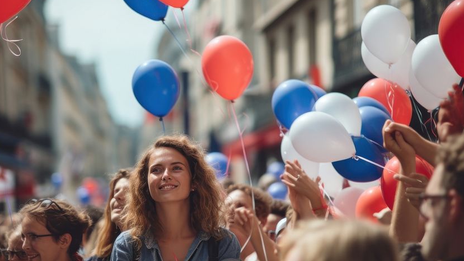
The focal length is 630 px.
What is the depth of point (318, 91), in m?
5.215
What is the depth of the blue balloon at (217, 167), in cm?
706.6
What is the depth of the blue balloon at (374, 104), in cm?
455.1
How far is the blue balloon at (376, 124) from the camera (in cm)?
425.4
